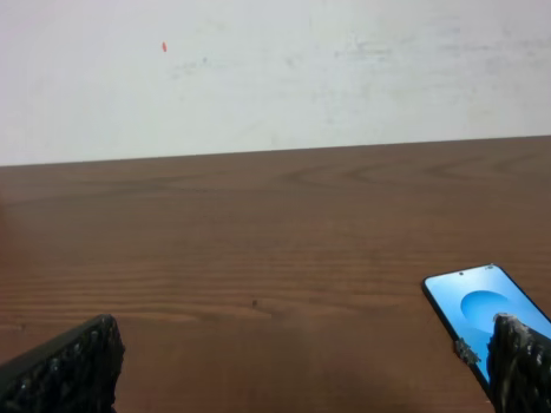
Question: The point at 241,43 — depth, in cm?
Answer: 54.7

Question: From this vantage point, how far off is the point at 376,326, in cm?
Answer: 29.7

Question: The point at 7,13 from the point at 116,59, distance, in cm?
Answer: 14.6

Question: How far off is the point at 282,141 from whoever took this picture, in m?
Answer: 0.615

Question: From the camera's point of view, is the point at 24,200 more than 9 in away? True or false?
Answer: true

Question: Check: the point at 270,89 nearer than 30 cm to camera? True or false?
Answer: false

